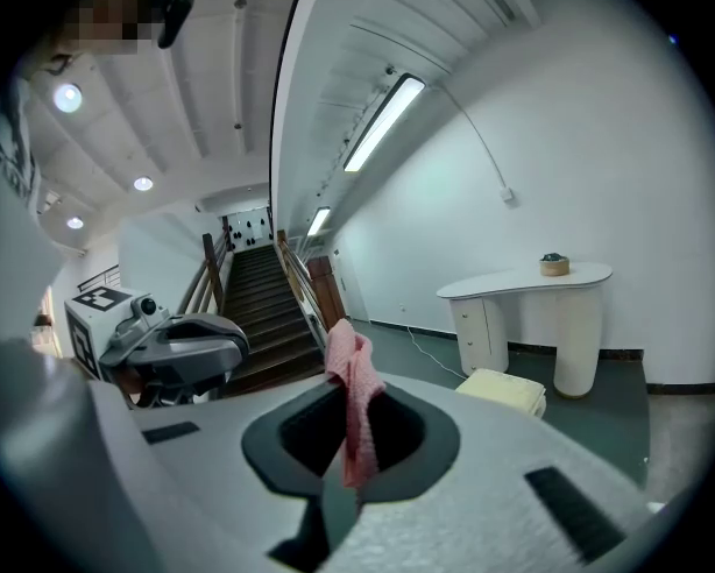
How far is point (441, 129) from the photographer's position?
4.115 ft

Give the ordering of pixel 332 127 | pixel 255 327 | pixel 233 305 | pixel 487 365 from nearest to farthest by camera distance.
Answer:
1. pixel 487 365
2. pixel 332 127
3. pixel 255 327
4. pixel 233 305

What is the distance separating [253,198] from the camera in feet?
18.40

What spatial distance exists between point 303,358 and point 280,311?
95.3cm

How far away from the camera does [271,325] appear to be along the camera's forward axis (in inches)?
85.94

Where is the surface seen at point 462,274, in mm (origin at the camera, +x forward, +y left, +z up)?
(1649, -1088, 123)

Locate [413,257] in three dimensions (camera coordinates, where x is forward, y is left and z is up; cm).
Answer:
(219.2, -73.3, 36.9)

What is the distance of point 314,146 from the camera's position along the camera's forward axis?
1.64m

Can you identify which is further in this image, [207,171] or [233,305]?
[207,171]

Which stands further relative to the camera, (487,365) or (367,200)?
(367,200)

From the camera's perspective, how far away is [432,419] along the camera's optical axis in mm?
52

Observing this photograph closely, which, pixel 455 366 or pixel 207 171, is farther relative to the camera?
pixel 207 171

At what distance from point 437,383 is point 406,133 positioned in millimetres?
2644

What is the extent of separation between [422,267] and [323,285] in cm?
135.7

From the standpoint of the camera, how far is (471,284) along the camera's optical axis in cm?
126.6

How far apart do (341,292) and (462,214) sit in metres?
3.87

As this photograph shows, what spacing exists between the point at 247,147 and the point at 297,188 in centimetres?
417.0

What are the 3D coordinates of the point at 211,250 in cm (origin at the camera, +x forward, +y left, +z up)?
(265.0, 272.2, 65.5)

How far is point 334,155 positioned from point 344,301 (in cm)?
364.4

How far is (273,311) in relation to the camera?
2420 mm

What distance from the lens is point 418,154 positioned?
1.60 meters

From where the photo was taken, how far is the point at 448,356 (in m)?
1.67

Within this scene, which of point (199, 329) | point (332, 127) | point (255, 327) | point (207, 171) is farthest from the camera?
point (207, 171)
